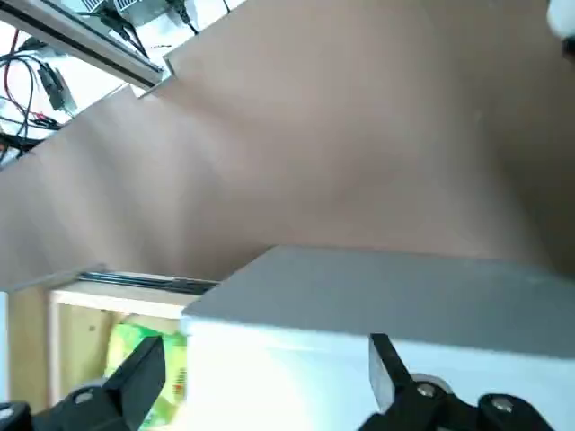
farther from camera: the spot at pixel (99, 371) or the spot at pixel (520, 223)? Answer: The spot at pixel (520, 223).
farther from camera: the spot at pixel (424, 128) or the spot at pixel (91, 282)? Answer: The spot at pixel (424, 128).
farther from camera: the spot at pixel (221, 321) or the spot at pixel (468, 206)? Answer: The spot at pixel (468, 206).
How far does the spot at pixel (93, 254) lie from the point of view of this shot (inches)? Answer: 26.5 inches.
